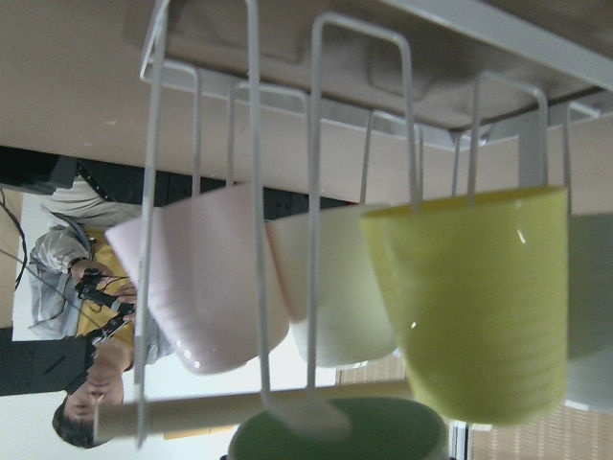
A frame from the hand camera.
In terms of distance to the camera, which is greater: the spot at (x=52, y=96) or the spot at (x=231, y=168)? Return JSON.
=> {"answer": "spot at (x=52, y=96)"}
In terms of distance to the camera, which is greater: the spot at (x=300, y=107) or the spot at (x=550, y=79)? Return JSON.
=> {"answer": "spot at (x=300, y=107)"}
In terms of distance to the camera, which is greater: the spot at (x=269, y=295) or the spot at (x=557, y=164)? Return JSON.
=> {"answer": "spot at (x=557, y=164)"}
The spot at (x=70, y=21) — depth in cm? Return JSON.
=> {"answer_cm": 20.2}
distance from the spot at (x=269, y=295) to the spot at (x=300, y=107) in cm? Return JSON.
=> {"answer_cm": 12.8}
